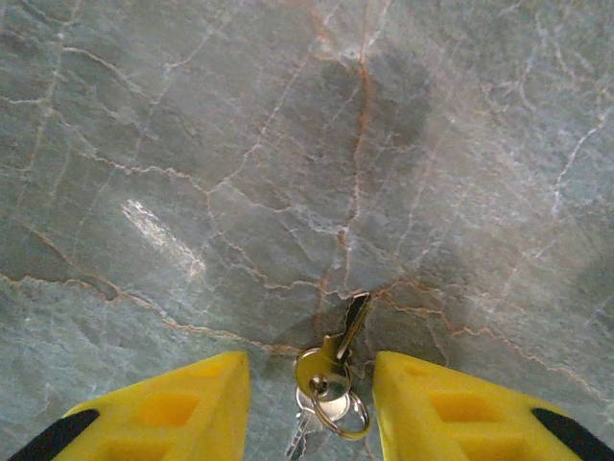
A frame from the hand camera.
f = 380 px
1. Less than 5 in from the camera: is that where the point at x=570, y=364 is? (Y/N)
Y.
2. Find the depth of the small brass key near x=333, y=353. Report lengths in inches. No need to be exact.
4 in.
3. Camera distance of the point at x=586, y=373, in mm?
88 mm.
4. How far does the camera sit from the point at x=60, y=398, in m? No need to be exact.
0.11 m.
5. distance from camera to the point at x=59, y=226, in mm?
91 mm.
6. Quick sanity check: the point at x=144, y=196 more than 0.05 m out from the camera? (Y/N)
Y.
